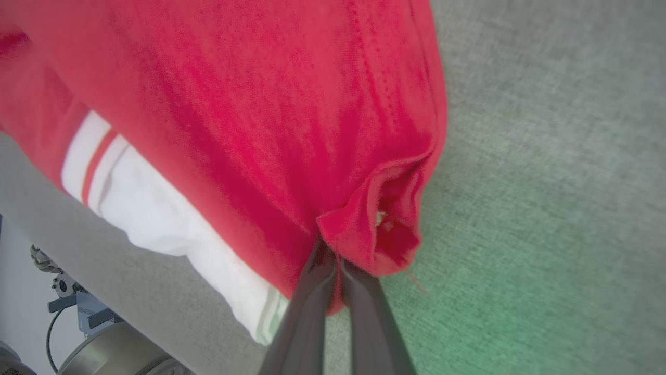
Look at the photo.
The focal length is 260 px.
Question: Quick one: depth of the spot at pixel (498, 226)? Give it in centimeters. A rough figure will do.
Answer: 9

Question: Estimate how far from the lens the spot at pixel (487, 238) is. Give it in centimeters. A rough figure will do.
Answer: 9

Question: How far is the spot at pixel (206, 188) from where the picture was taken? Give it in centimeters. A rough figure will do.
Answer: 11

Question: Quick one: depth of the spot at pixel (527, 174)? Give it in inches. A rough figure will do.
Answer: 3

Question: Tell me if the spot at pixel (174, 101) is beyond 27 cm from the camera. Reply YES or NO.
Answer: NO.

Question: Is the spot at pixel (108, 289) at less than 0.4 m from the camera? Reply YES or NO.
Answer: YES.

